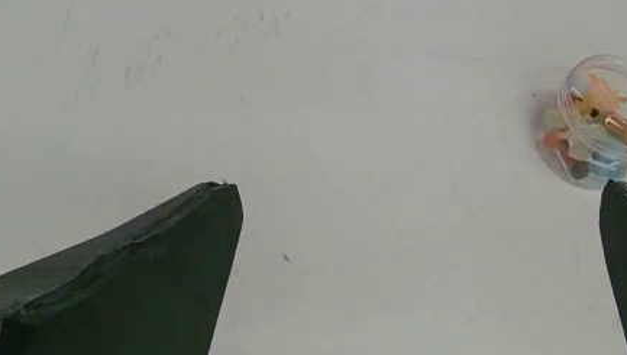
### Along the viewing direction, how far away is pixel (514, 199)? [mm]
449 mm, roughly.

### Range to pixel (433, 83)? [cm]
It's 49.3 cm away.

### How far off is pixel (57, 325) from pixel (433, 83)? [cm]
Somewhere around 43.7 cm.

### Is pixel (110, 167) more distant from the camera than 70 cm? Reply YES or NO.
NO.

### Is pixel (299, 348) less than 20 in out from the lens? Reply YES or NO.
YES.

